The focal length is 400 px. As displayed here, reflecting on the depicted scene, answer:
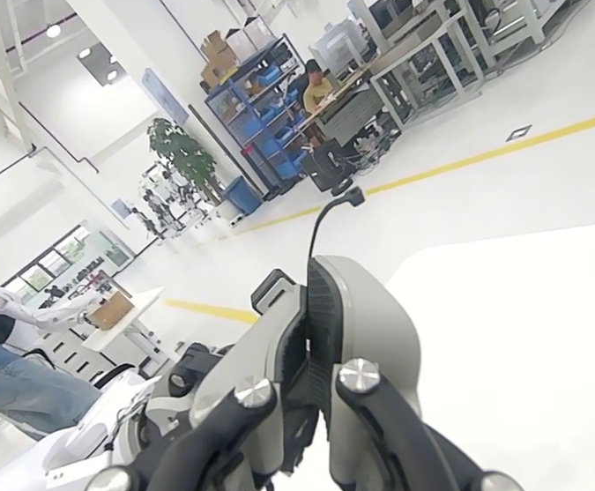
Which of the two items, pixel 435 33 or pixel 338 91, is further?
pixel 338 91

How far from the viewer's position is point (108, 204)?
250.11 inches

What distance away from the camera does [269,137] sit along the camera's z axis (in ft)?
16.213

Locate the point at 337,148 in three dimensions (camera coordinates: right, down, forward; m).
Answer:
(0.414, -0.964, 4.128)

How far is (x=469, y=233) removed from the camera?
76.11 inches

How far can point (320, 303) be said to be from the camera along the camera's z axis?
0.373 ft

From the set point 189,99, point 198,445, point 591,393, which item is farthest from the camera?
point 189,99

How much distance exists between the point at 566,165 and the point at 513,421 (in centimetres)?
194.6

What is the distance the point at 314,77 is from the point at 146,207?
352.3 centimetres

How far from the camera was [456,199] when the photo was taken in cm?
231.0

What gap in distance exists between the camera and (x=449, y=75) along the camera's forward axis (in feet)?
11.772

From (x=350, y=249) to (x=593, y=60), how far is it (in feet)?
6.317

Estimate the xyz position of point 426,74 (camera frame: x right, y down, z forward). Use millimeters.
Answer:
(1318, -1712, 4143)

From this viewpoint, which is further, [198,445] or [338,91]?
[338,91]

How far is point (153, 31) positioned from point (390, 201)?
3.309m

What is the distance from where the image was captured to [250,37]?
4.821 metres

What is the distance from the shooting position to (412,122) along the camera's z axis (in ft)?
13.653

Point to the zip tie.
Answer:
(353, 197)
